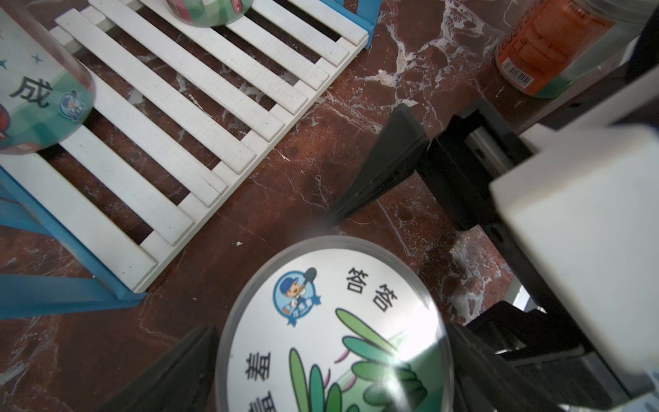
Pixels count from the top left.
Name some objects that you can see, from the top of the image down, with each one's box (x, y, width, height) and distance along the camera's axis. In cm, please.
1. white slatted wooden rack: [0, 0, 368, 292]; 15.6 cm
2. clear jar with orange label: [496, 0, 163, 98]; 19.7 cm

